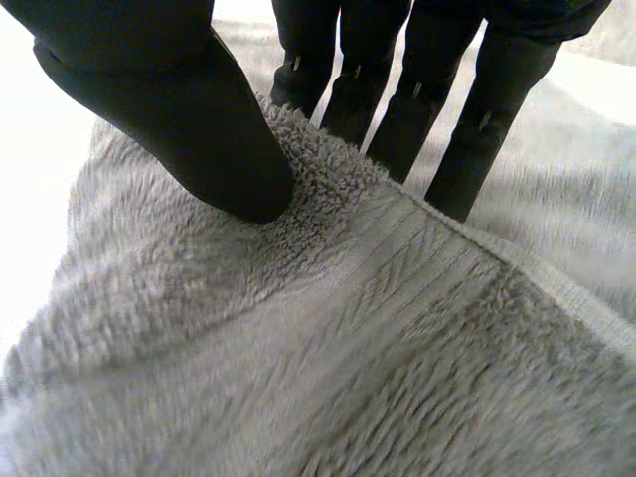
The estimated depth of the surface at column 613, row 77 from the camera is 45.1 centimetres.
